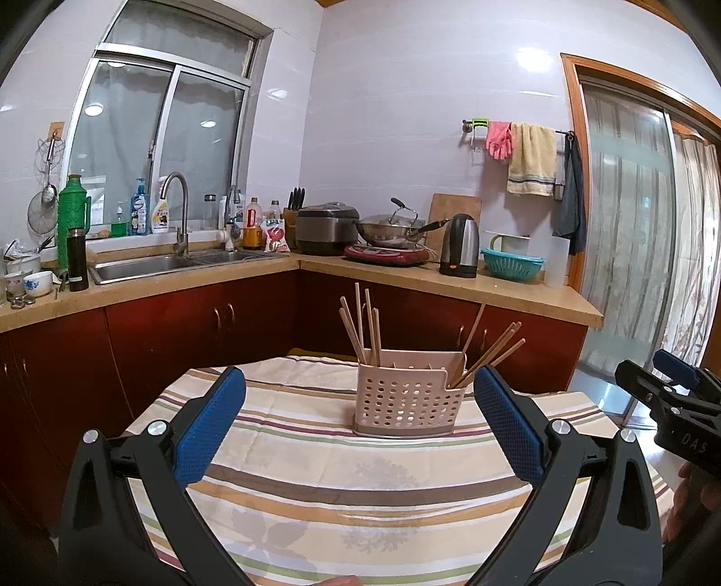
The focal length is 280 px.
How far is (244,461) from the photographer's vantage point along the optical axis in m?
0.338

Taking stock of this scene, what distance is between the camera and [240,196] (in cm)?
136.8

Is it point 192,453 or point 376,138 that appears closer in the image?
point 192,453

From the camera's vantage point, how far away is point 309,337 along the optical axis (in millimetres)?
1178

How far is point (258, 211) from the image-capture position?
1324mm

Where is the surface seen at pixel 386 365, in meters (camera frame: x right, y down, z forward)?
(0.043, 0.126, 0.459)

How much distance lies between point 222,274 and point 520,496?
0.928m

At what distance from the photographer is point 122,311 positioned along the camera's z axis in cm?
52.3

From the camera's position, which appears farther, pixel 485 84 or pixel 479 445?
pixel 485 84

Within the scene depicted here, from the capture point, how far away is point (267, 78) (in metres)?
1.299

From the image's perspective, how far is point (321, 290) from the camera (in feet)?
3.594

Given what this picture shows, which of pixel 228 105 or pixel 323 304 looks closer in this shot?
pixel 323 304

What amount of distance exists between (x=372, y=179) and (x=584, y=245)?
117.9 centimetres

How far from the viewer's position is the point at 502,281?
0.977 metres

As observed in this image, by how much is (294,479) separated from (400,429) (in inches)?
7.72

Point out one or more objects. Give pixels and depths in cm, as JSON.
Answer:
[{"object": "striped cloth-covered desk", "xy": [316, 478], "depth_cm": 33.2}, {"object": "perforated pink utensil holder", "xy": [408, 397], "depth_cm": 41.0}]

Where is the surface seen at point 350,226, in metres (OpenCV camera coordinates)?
(-0.048, -0.306, 1.279)

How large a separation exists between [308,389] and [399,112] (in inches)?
58.97
